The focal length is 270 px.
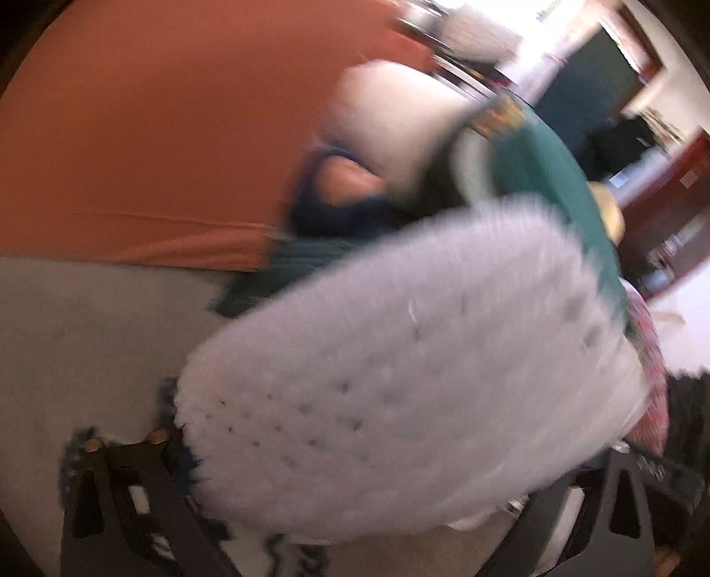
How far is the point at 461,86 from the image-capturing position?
1.541 meters
